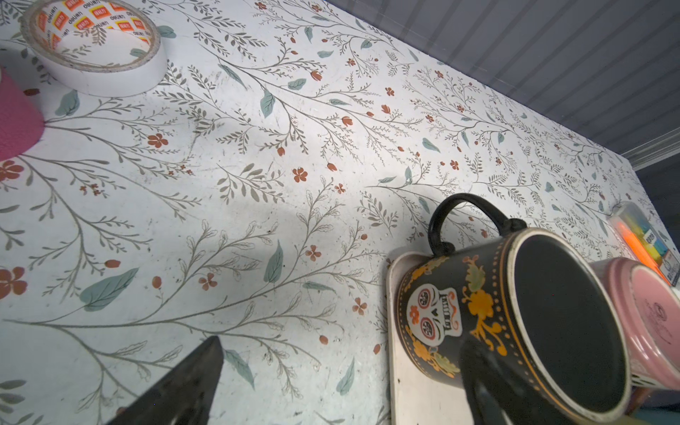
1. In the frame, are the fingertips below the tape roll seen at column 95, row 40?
Yes.
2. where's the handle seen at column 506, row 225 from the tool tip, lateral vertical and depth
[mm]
126 millimetres right, 0 millimetres up and 93 millimetres forward.
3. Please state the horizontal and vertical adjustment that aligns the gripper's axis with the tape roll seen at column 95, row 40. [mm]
228 millimetres left and 123 millimetres up.
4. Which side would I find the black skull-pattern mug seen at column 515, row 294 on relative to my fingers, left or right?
Right.
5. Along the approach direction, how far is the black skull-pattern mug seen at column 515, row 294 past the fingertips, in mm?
38 millimetres.
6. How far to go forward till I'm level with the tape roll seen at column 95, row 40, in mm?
212 millimetres.
